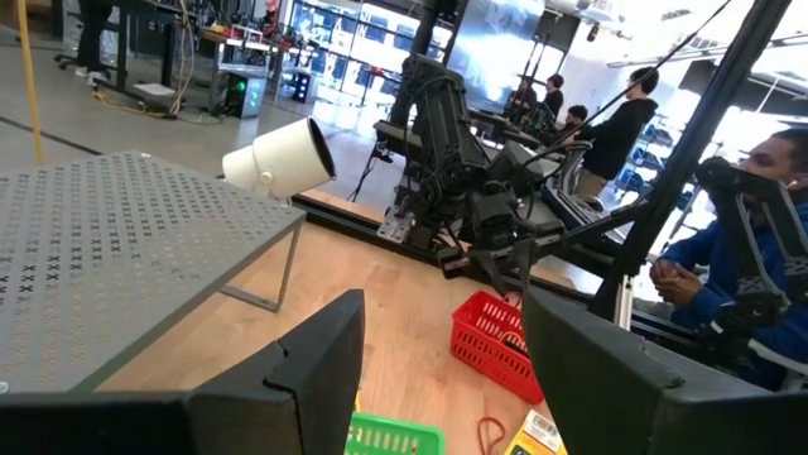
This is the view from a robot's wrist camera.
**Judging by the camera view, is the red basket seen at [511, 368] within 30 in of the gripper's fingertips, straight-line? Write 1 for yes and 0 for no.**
1

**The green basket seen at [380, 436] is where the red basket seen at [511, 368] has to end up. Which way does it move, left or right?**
left

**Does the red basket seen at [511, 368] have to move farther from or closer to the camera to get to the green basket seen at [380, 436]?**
closer

